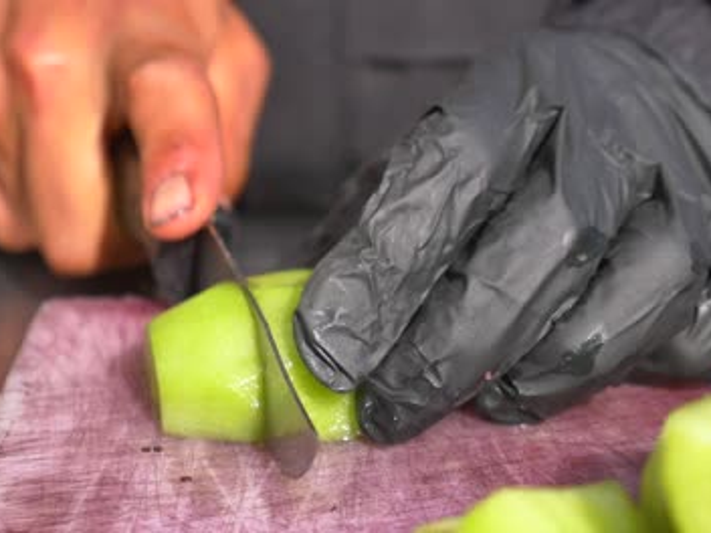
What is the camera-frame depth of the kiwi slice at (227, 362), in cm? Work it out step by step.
Edge pixels: (153, 396), (353, 396)
Physical span parallel to the image plane ≈ 5.3 cm
Apparent span = 353 - 153 = 200 px
Focal length ≈ 1560 px
Distance from the camera = focal length × physical span / apparent span = 1560 × 5.3 / 200 = 41.3 cm
